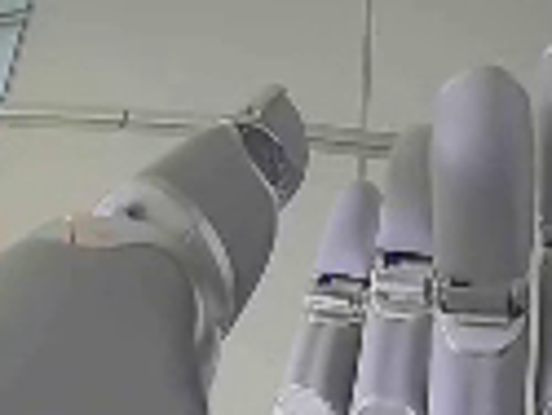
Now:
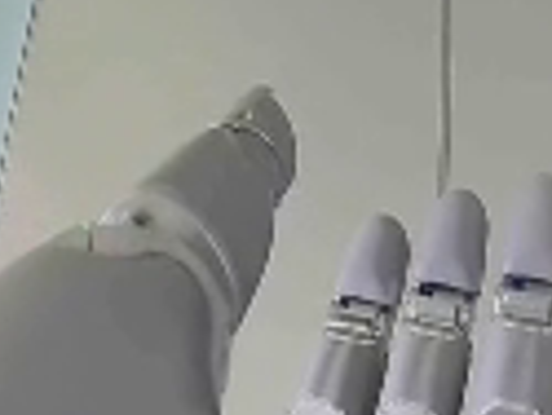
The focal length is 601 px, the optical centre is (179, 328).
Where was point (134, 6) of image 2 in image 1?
[70, 189]
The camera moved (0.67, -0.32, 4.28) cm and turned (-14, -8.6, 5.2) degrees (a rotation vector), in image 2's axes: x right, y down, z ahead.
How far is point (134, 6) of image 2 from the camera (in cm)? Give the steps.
In image 1: (70, 189)
Lens distortion: too large to triangulate
Estimated depth ≈ 118.9 cm
